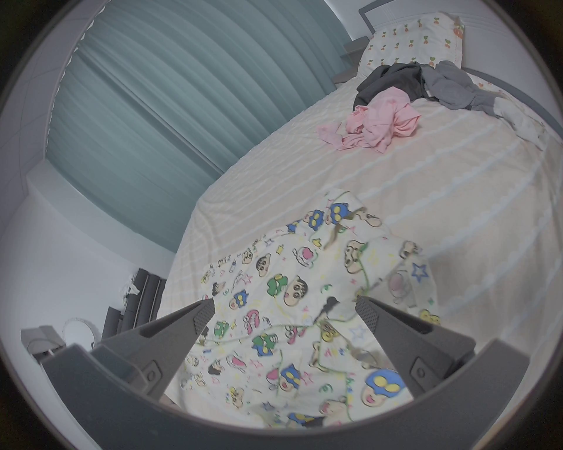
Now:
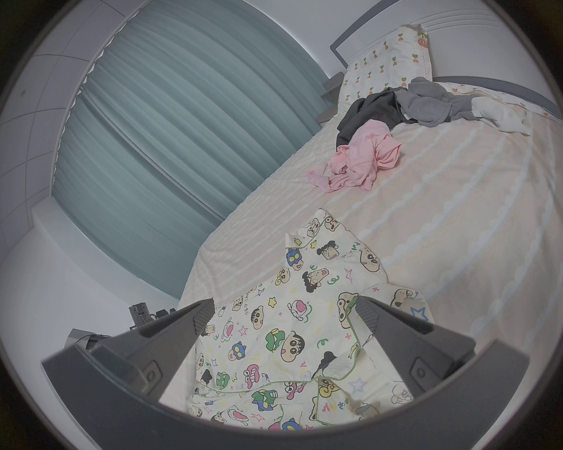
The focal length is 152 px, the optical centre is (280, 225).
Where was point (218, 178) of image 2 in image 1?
[220, 129]
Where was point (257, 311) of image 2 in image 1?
[263, 259]
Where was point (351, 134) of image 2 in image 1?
[371, 97]
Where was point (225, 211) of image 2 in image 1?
[224, 162]
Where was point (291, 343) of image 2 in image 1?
[295, 287]
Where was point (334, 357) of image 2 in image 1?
[337, 302]
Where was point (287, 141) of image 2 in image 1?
[298, 97]
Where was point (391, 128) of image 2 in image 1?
[411, 100]
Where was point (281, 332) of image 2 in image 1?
[284, 278]
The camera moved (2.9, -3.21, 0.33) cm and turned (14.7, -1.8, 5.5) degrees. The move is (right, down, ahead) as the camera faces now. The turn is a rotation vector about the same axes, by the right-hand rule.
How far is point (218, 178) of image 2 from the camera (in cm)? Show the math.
In image 1: (220, 129)
Lens distortion: too large to triangulate
Estimated depth ≈ 129.0 cm
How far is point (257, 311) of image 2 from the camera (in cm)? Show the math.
In image 1: (263, 259)
Lens distortion: too large to triangulate
Estimated depth ≈ 33.8 cm
